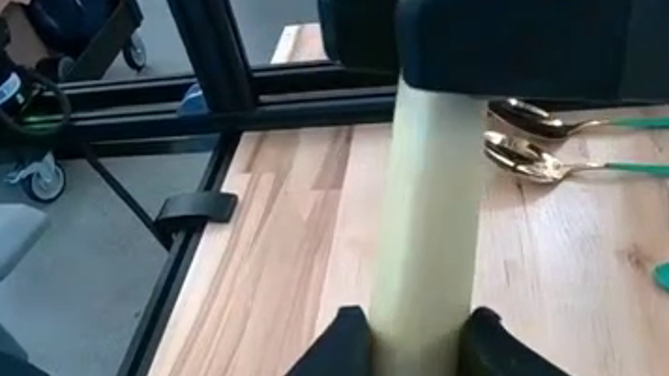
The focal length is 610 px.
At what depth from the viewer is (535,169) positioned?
0.411m

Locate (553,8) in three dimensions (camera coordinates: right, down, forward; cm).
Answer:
(3.0, -2.4, 8.3)

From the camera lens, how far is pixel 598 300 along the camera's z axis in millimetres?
334

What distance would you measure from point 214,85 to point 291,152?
8.3cm

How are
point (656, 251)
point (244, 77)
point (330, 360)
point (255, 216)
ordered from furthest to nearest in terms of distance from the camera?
point (244, 77), point (255, 216), point (656, 251), point (330, 360)

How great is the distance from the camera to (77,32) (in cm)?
198.0

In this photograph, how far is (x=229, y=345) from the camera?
361mm

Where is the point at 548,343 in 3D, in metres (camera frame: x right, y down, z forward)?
(0.115, 0.084, 0.319)

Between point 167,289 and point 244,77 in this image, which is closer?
point 167,289

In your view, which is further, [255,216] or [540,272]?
[255,216]

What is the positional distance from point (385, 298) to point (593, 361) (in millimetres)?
260

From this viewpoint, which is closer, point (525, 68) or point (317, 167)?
point (525, 68)

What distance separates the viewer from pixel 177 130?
21.18 inches

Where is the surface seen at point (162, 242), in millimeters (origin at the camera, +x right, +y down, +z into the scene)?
(-128, 41, 458)

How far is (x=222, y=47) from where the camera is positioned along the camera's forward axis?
0.482 metres

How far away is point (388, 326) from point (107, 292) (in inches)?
57.99

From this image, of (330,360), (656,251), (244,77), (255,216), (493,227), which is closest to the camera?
(330,360)

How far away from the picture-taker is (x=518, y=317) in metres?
0.336

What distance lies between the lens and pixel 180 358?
360 millimetres

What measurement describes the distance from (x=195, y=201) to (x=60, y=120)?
19.8 centimetres

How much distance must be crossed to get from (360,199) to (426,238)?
0.347 meters

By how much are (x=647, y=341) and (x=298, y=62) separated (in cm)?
36.9

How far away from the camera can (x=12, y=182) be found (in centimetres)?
177.5
